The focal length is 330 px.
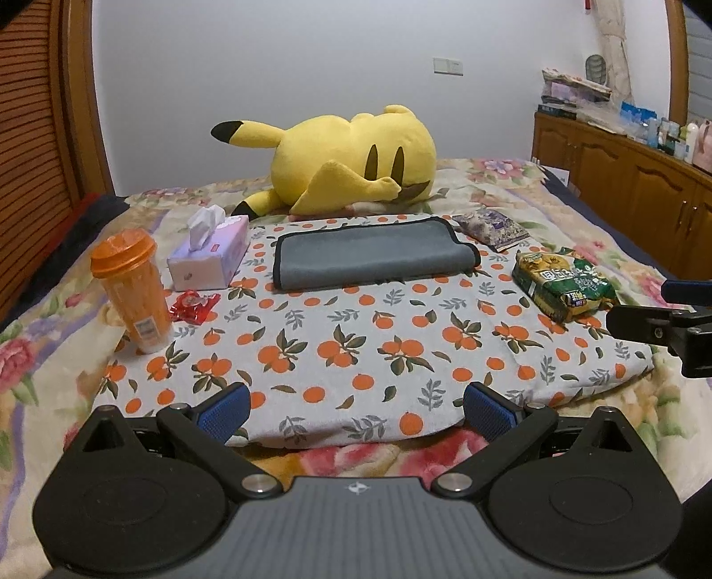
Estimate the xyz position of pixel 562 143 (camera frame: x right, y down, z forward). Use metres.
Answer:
(1.131, -0.922, 1.423)

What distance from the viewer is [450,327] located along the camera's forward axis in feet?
1.25

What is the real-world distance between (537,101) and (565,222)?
4.761ft

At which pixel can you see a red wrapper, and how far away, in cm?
(194, 305), 40.2 cm

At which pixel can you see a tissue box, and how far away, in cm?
(209, 256), 42.5 cm

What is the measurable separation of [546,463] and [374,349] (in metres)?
0.29

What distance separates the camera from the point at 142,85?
1198 mm

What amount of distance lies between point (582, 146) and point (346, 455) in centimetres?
180.9

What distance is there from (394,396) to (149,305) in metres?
0.28

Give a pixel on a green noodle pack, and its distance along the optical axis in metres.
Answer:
[563,283], 0.384 metres

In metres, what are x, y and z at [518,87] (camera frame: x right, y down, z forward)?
(0.946, -1.318, 1.472)

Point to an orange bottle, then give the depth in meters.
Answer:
[131,290], 0.293 meters

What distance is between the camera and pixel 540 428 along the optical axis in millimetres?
79

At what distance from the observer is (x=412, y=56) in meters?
1.36

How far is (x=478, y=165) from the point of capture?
1026mm

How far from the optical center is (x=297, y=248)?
522 millimetres

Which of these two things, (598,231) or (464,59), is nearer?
(598,231)

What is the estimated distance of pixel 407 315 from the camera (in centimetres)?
40.0

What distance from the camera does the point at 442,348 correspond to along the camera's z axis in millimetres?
352

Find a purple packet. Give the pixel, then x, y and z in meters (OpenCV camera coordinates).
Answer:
[492, 225], at (0.244, -0.153, 0.561)

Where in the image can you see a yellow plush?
[352, 163]

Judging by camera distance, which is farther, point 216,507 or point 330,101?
point 330,101

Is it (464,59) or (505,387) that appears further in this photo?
(464,59)
